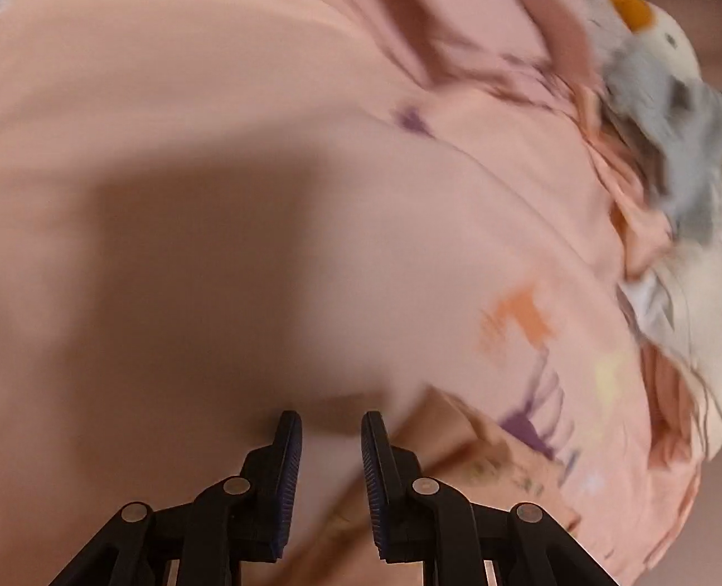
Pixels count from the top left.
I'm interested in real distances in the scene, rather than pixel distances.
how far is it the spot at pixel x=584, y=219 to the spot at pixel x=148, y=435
My estimate is 29.8 centimeters.

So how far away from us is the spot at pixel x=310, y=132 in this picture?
Somewhere near 12.3 centimeters.

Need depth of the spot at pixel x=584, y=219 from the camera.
Estimated at 21.9 centimeters.

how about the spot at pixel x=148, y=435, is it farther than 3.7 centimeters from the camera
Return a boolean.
True

